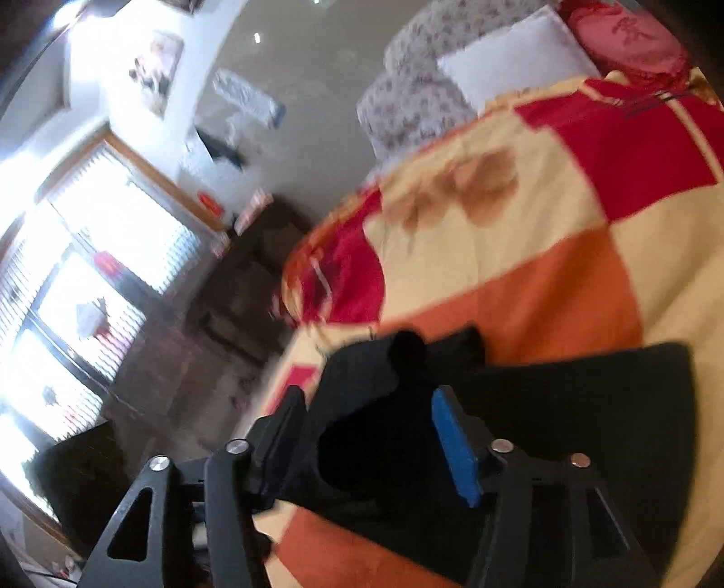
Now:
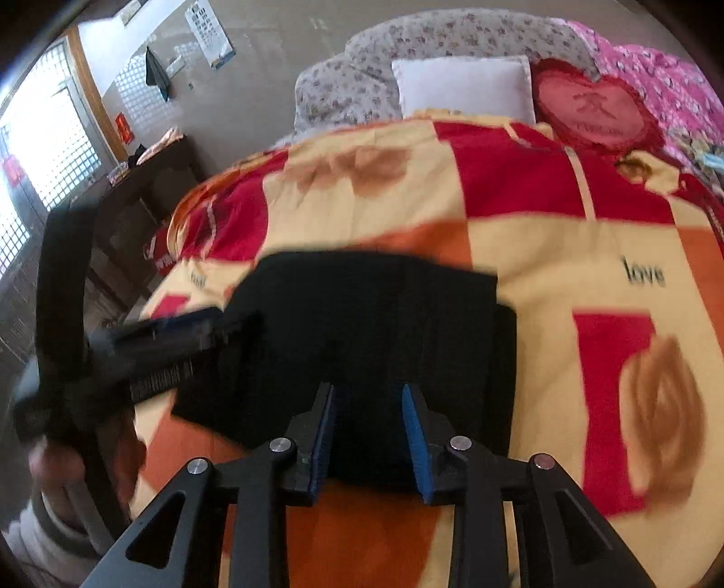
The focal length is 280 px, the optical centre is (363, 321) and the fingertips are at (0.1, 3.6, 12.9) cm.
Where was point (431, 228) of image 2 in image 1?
[572, 246]
